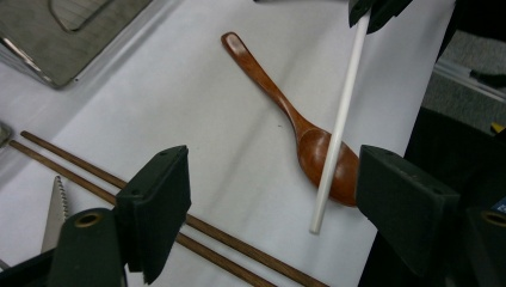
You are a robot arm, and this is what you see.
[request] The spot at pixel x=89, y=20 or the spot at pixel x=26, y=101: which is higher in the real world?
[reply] the spot at pixel x=89, y=20
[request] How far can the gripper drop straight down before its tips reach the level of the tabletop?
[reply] 81 millimeters
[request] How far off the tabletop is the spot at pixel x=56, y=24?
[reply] 45 millimeters
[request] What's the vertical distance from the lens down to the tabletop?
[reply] 187 millimeters
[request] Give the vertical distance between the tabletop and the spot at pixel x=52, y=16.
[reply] 51 millimeters
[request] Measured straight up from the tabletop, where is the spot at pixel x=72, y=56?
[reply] 19 millimeters
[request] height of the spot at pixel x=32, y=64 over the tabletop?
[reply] 32 millimeters
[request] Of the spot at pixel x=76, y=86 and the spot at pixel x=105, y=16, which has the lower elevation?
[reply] the spot at pixel x=76, y=86
